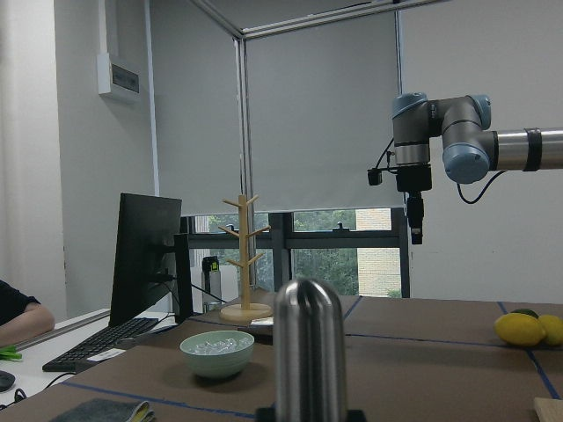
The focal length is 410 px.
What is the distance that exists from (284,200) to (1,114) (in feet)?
5.686

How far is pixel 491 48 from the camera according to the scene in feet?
7.411

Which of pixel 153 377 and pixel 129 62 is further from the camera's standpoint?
pixel 129 62

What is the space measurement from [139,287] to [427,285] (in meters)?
1.788

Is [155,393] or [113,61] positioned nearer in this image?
[155,393]

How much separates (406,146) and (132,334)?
3.246 ft

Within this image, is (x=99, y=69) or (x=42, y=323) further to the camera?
(x=99, y=69)

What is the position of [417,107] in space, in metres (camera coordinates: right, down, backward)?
(0.299, -0.233, -0.902)

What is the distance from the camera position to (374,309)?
1.175m

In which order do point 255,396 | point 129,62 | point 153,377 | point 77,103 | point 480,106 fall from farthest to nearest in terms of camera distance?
point 129,62
point 77,103
point 480,106
point 153,377
point 255,396

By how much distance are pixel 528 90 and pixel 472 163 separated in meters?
1.828

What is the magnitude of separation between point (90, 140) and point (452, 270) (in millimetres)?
2250

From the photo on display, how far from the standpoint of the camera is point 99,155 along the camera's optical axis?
2.516 metres

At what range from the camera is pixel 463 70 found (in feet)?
7.581

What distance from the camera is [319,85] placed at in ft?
8.643

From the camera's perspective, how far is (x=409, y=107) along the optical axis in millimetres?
910

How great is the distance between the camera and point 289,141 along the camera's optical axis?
2.704 metres

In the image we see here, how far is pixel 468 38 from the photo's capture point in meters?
2.297

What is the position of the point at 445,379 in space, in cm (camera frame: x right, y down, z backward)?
(27.5, 28.0, -68.8)

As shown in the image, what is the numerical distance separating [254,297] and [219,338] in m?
0.553

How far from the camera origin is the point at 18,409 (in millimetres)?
633

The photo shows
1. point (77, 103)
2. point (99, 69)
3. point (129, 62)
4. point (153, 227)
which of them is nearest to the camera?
point (153, 227)

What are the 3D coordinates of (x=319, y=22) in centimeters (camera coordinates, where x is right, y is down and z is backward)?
(12.6, -63.9, -136.7)
